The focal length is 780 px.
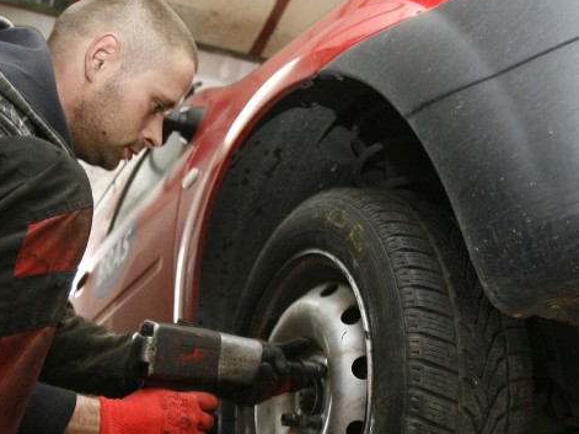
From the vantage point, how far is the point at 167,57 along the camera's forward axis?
164 centimetres

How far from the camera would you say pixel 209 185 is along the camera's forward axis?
1590 mm

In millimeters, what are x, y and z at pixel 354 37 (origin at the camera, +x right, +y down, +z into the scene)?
(100, -277, 1226)

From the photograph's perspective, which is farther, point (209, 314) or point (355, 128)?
point (209, 314)

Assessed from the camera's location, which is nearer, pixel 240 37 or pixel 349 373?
pixel 349 373

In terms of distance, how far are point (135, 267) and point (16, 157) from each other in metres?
1.03

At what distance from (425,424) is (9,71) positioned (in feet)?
2.68

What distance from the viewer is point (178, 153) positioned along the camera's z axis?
2.01 meters

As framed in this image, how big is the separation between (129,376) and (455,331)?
0.63 meters

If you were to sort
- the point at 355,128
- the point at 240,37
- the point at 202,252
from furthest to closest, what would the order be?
the point at 240,37
the point at 202,252
the point at 355,128

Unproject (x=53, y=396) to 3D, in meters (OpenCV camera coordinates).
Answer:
(-0.40, 0.31, 1.31)

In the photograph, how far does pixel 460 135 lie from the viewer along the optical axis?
3.13 feet

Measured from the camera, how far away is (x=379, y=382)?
1.02 metres

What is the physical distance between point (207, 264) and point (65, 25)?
604mm

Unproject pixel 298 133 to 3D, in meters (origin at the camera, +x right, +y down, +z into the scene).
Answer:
(0.02, -0.16, 1.49)

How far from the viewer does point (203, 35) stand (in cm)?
506

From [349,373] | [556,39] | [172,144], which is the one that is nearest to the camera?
[556,39]

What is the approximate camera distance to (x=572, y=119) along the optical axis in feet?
2.76

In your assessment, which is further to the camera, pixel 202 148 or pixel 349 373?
pixel 202 148

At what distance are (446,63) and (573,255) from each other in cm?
30

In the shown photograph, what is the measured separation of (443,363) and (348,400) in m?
0.18

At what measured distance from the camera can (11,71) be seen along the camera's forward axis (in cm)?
122

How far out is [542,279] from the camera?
0.85m
